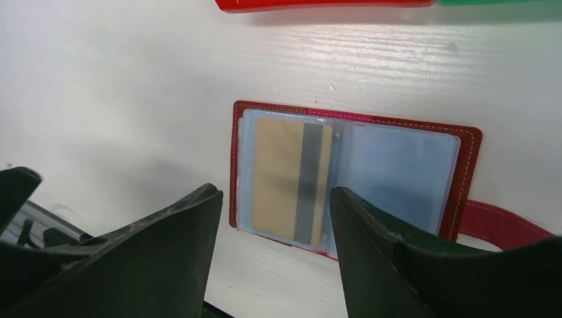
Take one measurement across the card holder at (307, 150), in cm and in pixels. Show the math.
Actual size ≈ 16.1 cm
Edges: (232, 172), (465, 199)
Size in pixels = sqrt((465 - 232)^2 + (199 - 172)^2) = 235 px
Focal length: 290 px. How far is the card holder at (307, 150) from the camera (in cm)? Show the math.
Distance = focal length * actual size / size in pixels = 290 * 16.1 / 235 = 19.9 cm
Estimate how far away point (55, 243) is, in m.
0.36
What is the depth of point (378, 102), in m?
0.18
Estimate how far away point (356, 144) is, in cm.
17.9
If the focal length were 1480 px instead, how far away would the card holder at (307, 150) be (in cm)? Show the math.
Distance = focal length * actual size / size in pixels = 1480 * 16.1 / 235 = 101.4 cm
